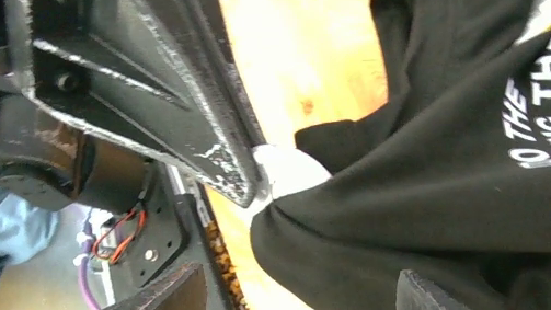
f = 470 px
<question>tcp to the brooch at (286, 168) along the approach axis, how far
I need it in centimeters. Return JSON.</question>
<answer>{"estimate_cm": 2.7}</answer>
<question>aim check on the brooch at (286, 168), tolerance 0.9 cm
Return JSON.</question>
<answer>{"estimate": false}</answer>
